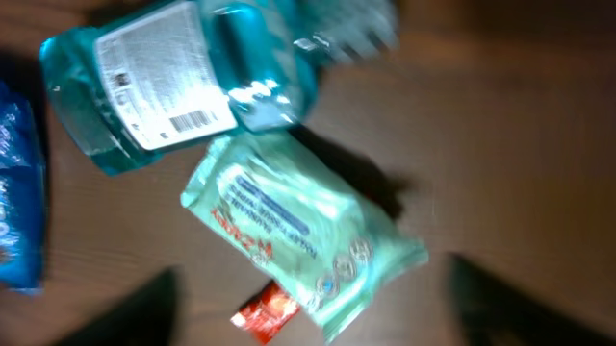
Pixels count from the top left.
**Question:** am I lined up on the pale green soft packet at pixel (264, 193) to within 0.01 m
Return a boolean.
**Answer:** false

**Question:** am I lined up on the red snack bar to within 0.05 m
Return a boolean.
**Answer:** false

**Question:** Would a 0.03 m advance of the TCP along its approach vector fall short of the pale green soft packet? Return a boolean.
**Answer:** true

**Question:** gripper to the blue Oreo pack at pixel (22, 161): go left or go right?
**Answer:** left

